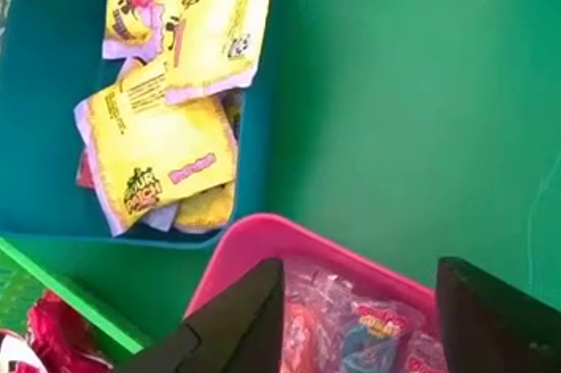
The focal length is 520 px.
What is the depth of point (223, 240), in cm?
20.1
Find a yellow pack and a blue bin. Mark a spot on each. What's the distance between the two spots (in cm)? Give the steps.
Yellow pack: pixel (161, 149), depth: about 25.7 cm
Blue bin: pixel (30, 203), depth: about 25.7 cm
Difference in the image plane: about 7.1 cm
Depth difference = 25.7 - 25.7 = 0.0 cm
Straight-line distance = sqrt(difference in the image plane^2 + depth difference^2) = sqrt(7.1^2 + 0.0^2) = 7.1 cm
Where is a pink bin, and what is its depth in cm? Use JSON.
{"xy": [264, 235], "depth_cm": 21.2}
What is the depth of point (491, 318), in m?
0.08
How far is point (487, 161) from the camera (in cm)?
25.4
